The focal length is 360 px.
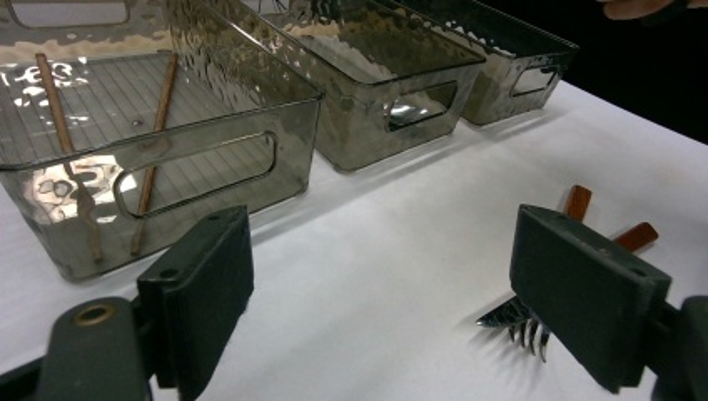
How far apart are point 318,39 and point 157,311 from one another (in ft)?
1.580

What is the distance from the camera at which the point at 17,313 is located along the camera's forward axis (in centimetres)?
16.6

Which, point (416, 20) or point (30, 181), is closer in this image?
point (30, 181)

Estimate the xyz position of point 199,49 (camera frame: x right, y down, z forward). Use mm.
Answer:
(-140, -137, 326)

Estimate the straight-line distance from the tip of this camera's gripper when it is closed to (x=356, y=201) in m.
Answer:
0.153

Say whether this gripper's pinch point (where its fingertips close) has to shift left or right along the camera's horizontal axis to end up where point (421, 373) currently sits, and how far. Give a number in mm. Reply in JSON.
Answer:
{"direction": "right", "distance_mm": 24}

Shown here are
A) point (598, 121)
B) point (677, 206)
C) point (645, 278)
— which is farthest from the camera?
point (598, 121)

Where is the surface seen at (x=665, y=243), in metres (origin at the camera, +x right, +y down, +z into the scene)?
(0.259, 0.035, 0.299)

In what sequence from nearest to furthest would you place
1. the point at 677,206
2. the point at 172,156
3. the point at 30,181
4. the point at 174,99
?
the point at 30,181 → the point at 172,156 → the point at 174,99 → the point at 677,206

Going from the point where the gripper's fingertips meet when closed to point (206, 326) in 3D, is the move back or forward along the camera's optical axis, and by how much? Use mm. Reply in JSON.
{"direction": "back", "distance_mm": 45}

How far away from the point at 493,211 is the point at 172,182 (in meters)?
0.237

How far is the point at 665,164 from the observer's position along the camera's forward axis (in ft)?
1.334

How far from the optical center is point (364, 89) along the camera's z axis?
236mm

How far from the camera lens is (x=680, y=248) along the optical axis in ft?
0.976

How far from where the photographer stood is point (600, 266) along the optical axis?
7.2cm

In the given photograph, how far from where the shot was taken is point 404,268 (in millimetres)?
229

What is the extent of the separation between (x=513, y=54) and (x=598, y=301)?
472 mm

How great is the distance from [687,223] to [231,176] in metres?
0.398

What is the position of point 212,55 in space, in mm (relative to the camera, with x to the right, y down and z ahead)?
(-121, -124, 309)

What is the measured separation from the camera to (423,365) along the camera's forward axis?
0.603 feet

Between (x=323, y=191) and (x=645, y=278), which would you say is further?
(x=323, y=191)

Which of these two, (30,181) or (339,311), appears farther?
(339,311)

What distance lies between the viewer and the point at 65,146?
24.6cm

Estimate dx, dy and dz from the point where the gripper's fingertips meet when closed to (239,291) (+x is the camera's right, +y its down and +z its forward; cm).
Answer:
(-3.7, 1.4, -2.7)

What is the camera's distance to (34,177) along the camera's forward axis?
138mm

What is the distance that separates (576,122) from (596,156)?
0.240ft
